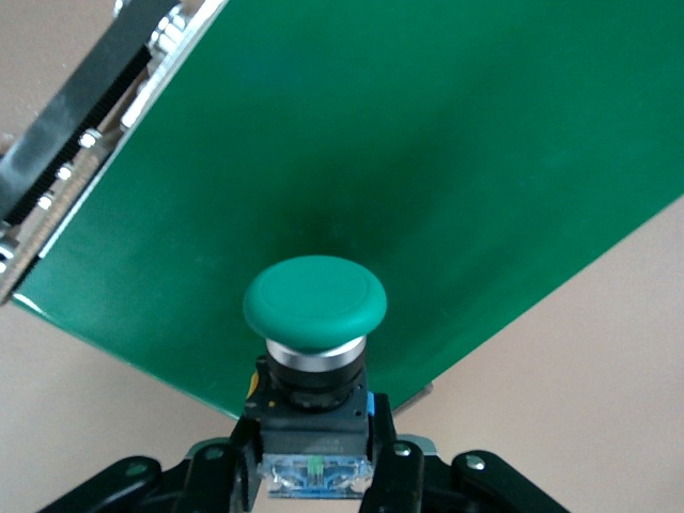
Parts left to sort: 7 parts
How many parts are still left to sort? There are 7 parts left to sort.
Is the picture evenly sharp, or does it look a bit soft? The picture looks a little soft and grainy, though the main shapes are still clear.
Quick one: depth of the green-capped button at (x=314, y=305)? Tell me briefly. Looking through the camera, the green-capped button at (x=314, y=305) is about 0.103 m away.
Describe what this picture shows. A black gripper holds a push button with a round green cap in front of a green conveyor-like surface, with metal parts and a black belt at the upper left and a plain beige surface around it.
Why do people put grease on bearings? Grease reduces friction and wear so the bearings turn smoothly and last longer.
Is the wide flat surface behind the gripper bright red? No, the wide flat surface is green.
